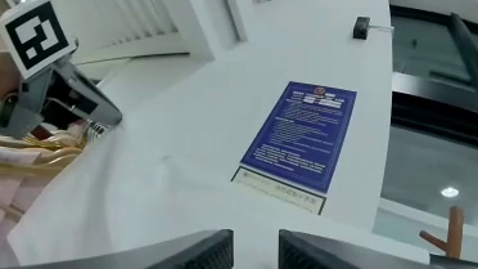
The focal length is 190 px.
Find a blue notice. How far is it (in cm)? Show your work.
Location: (298, 133)
Endpoints: (268, 120), (341, 144)
Apparent size = √((341 − 268)² + (144 − 120)²) = 77 px
True size ≈ 28.1 cm
Depth = focal length × true size / apparent size = 190 × 28.1 / 77 = 69.3 cm
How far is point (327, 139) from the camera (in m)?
0.630
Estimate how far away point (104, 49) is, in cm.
238.7
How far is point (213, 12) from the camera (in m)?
1.126
